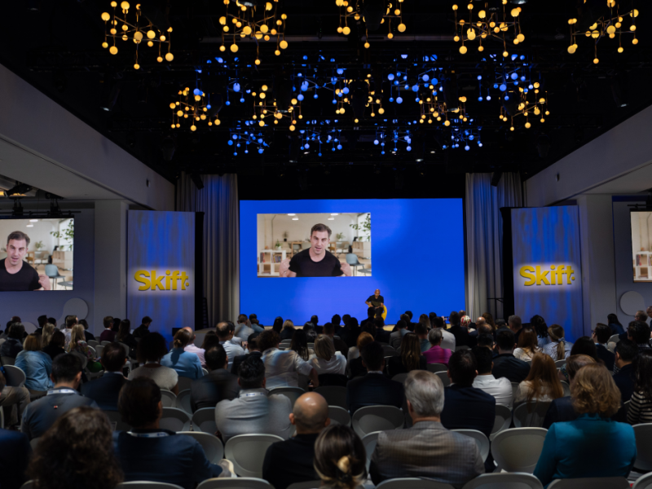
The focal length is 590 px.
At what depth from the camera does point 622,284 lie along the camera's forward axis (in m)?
13.8

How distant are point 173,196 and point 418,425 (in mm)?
14862

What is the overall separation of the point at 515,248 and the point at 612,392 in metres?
11.6

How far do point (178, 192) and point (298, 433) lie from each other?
14801 mm

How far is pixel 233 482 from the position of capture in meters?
2.71

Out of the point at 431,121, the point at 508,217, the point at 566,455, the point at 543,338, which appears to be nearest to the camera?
the point at 566,455

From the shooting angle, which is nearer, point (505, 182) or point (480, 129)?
point (480, 129)

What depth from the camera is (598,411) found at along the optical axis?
9.89 feet

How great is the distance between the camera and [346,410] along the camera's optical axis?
15.3 feet

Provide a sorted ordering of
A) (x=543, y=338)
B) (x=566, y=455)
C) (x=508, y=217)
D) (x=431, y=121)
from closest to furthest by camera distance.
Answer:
(x=566, y=455), (x=543, y=338), (x=431, y=121), (x=508, y=217)

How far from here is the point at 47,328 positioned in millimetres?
7720

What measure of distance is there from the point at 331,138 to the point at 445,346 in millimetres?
6866

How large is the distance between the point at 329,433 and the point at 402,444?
0.89m

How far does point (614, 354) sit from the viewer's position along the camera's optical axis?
671 cm

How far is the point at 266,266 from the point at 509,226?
649 centimetres

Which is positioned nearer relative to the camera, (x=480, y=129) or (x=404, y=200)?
(x=480, y=129)

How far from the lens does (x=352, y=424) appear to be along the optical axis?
4286 millimetres

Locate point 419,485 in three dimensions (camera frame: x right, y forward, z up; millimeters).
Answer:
(422, 2628, -1088)

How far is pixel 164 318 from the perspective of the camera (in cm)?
1396

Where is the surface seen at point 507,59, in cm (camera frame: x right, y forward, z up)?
(283, 910, 287)

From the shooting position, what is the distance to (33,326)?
14.6 m

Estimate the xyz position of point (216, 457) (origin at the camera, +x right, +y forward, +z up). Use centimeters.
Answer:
(-68, 369, -133)

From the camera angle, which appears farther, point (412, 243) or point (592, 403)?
point (412, 243)
